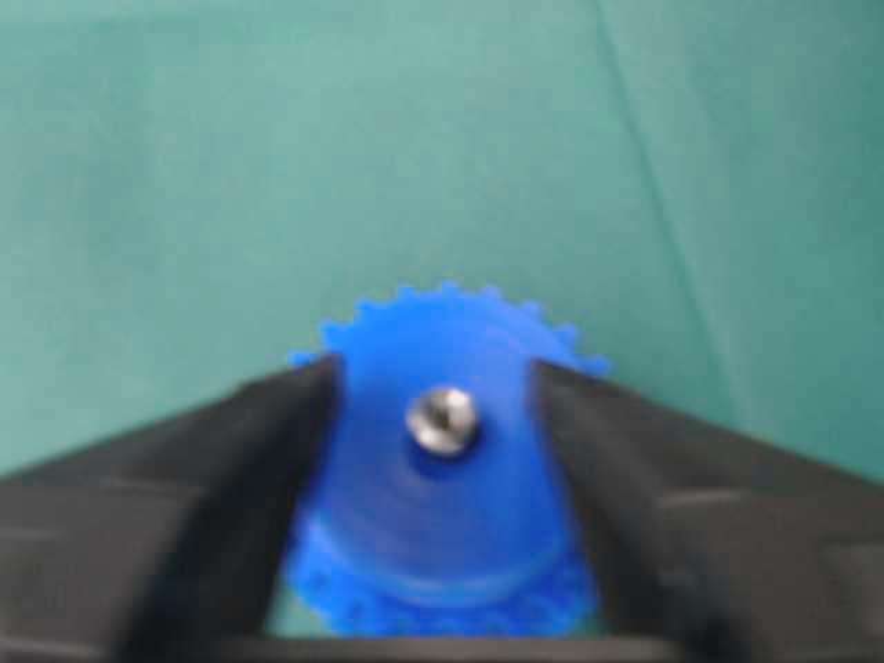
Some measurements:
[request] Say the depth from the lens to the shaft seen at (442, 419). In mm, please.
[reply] In camera coordinates, the shaft seen at (442, 419) has a depth of 164 millimeters.
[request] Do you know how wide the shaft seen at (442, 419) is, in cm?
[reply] The shaft seen at (442, 419) has a width of 1.3 centimeters.
